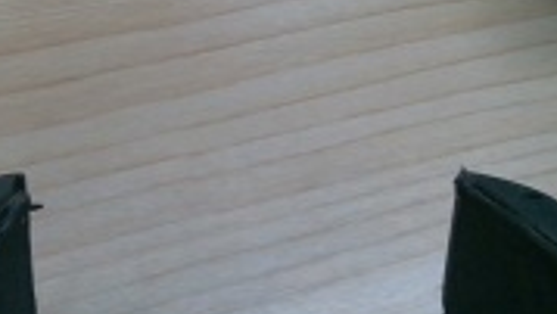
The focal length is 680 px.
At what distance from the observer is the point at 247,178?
150 millimetres

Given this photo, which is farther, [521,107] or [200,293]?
[521,107]

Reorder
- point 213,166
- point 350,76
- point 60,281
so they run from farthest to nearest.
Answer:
point 350,76
point 213,166
point 60,281

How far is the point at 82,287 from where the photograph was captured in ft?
0.42

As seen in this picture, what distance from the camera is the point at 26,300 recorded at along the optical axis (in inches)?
3.40

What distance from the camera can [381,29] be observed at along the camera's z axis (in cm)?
18.4

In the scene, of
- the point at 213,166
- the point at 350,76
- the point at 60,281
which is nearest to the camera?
the point at 60,281

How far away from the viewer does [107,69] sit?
0.514 feet

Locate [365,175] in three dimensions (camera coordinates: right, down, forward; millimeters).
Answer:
(19, 4, 159)

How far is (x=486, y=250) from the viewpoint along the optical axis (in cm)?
9.5

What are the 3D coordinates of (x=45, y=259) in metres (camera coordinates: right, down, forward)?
(-0.047, 0.021, 0.129)

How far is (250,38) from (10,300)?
4.20 inches

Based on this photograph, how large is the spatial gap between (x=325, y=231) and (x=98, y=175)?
0.05 metres

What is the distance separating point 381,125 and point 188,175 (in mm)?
49

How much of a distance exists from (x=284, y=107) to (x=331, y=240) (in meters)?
0.04

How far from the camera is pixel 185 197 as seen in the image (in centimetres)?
14.4

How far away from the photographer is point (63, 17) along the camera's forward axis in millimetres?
162

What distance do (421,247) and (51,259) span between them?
0.08 metres

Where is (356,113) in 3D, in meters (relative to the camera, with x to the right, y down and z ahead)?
(0.018, -0.010, 0.167)

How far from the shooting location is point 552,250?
8.4cm

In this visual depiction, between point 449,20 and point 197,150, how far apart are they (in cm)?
8.3

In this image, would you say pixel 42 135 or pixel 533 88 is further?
pixel 533 88

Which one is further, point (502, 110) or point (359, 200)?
point (502, 110)
